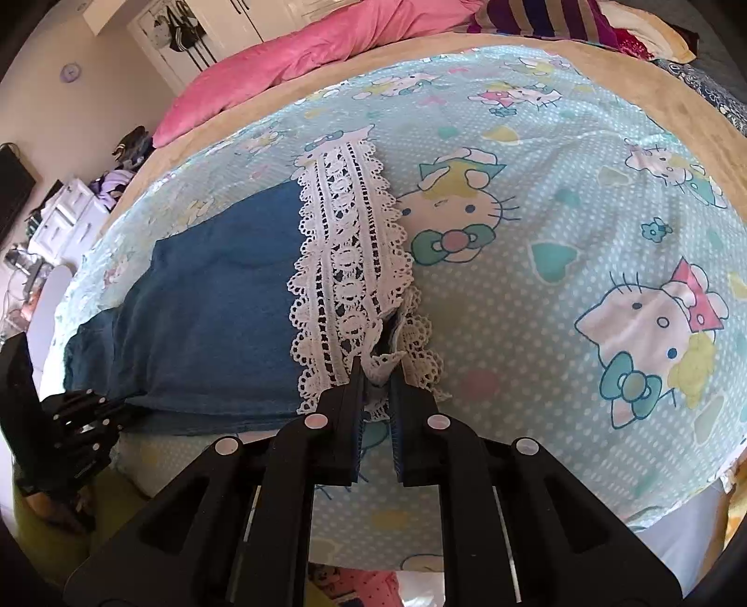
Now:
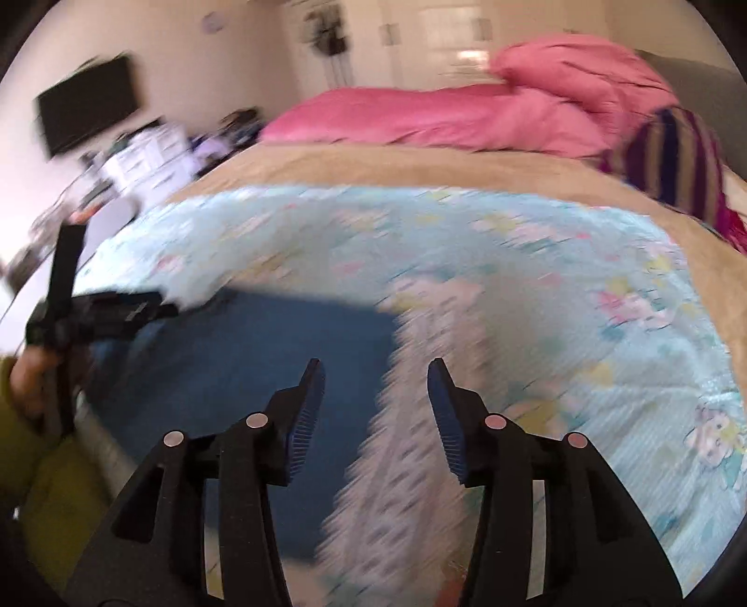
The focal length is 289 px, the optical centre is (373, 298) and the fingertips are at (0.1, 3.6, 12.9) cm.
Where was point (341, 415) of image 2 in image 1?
[269, 272]
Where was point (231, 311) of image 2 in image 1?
[168, 259]
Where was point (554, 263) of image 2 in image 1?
[433, 90]
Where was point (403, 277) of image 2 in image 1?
[304, 154]
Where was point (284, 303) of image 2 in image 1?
[210, 221]
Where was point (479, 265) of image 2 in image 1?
[366, 116]
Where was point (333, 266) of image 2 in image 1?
[247, 177]
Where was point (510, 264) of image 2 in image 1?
[392, 105]
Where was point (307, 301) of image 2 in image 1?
[230, 208]
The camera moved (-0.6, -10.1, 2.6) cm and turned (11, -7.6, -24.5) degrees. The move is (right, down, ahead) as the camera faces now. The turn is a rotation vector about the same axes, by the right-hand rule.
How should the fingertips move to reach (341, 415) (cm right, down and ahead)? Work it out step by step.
Same point in image 1: (269, 272)
Lens distortion: too large to triangulate
Estimated depth ≈ 19.9 cm
Right of the camera ≈ -2.4 cm
Down from the camera ≈ 8.7 cm
Offset = (right, down, depth) − fingertips = (-2.4, 8.7, 19.9) − (0.1, 3.6, 12.9) = (-2.5, 5.1, 7.0) cm
If I closed now, would that point be between the fingertips? no
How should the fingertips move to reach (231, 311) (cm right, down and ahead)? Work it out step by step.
Same point in image 1: (168, 259)
Lens distortion: too large to triangulate
Estimated depth ≈ 29.9 cm
Right of the camera ≈ -16.1 cm
Down from the camera ≈ 1.5 cm
Offset = (right, down, depth) − fingertips = (-16.1, 1.5, 29.9) − (0.1, 3.6, 12.9) = (-16.2, -2.1, 17.0) cm
If I closed now, would that point be between the fingertips? no
